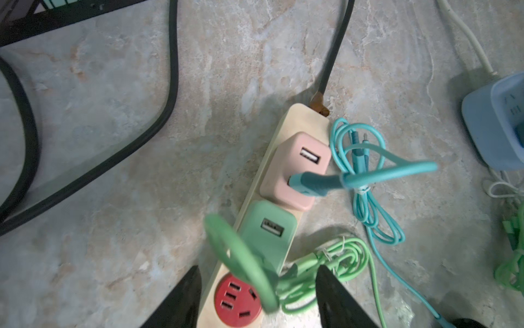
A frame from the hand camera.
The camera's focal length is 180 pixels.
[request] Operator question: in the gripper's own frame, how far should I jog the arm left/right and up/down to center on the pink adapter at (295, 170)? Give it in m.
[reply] To center the pink adapter at (295, 170) on the tool axis, the gripper moves 0.02 m to the right and 0.03 m up.
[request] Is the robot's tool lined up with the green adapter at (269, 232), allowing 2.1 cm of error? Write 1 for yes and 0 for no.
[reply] 1
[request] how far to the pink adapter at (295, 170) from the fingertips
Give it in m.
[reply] Estimated at 0.06 m.
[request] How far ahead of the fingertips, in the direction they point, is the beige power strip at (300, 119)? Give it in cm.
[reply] The beige power strip at (300, 119): 11 cm.
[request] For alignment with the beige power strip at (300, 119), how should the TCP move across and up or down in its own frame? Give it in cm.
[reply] Move the gripper 4 cm to the right and 5 cm up.
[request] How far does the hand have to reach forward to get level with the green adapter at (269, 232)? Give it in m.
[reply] Something like 0.03 m.
